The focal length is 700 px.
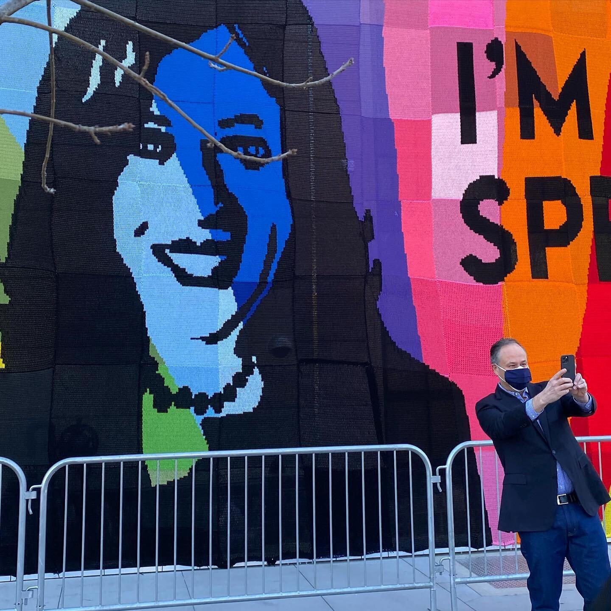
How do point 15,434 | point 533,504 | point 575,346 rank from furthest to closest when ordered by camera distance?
point 575,346 > point 15,434 > point 533,504

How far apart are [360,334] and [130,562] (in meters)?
2.70

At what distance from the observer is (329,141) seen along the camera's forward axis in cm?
651

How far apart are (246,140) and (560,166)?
3.07 m

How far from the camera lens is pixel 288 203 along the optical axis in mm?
6344

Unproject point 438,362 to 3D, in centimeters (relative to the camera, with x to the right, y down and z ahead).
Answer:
(122, 53, 638)

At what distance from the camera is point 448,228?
21.6 feet

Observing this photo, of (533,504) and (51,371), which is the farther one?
(51,371)

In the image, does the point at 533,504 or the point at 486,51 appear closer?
the point at 533,504

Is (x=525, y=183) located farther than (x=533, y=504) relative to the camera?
Yes

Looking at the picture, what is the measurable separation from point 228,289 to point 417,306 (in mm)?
1733

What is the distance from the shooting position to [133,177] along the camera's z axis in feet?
19.9

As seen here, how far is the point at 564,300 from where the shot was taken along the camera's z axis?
6.62 metres

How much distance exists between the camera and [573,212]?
679 centimetres

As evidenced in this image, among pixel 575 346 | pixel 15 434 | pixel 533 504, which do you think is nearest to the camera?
pixel 533 504

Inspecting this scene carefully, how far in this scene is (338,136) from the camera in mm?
6531

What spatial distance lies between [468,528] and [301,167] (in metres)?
3.43

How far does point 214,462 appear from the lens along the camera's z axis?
587cm

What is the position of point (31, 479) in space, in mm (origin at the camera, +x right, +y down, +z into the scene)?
(-2173, 1380, 5527)

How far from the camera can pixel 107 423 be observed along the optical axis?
18.8 feet

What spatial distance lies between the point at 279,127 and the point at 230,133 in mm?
465

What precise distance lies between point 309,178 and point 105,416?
276 cm

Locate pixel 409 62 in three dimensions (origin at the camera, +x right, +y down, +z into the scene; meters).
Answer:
(1.01, -2.36, 6.75)
